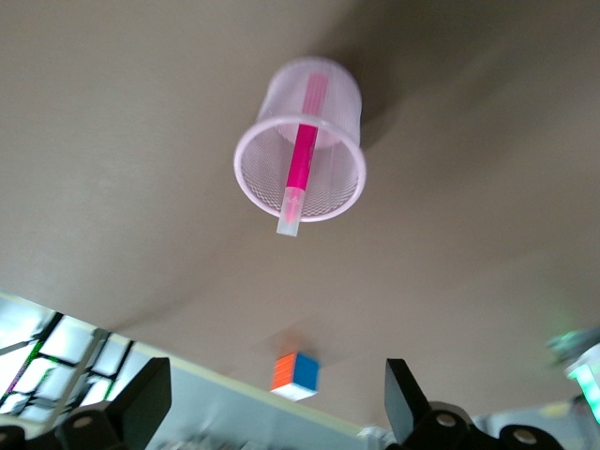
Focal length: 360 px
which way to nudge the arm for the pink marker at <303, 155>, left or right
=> right
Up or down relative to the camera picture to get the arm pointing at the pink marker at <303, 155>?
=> up
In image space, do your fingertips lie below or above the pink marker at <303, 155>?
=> below
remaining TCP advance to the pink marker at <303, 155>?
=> ~0.110 m
